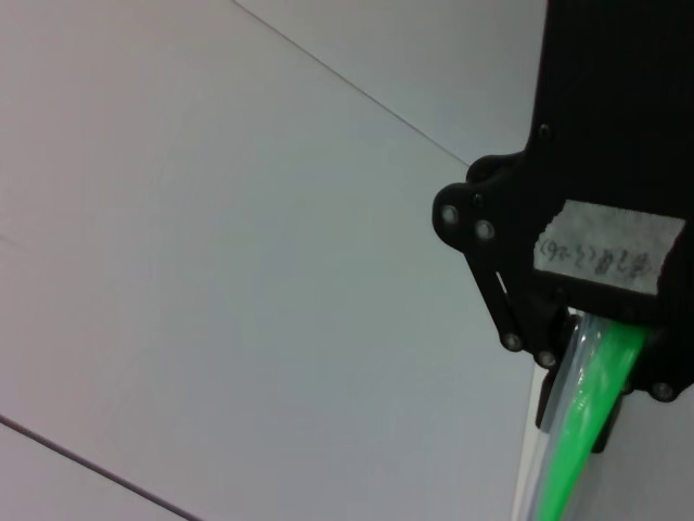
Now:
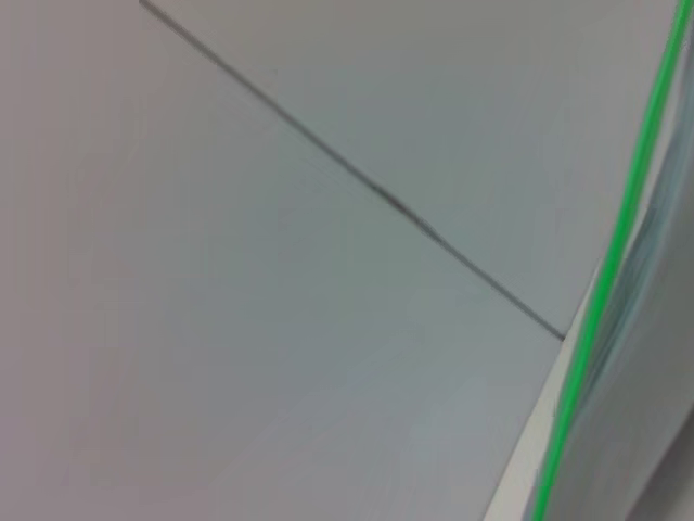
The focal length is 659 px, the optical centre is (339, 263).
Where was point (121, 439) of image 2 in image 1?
out of view
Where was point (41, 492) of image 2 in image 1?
out of view
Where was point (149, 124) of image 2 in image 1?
out of view
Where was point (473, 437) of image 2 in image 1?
out of view
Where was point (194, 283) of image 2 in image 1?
out of view
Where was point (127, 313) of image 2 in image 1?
out of view
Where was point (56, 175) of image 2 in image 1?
out of view
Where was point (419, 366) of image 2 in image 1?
out of view
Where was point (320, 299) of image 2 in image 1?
out of view
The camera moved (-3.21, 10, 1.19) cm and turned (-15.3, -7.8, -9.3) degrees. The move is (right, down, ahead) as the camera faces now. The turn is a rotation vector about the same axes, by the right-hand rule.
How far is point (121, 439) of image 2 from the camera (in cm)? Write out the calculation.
Match in image 1: out of view, so can't triangulate
Depth by eye ≈ 31.9 cm
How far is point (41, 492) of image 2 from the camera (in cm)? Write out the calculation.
Match in image 1: out of view, so can't triangulate
Depth by eye ≈ 30.6 cm
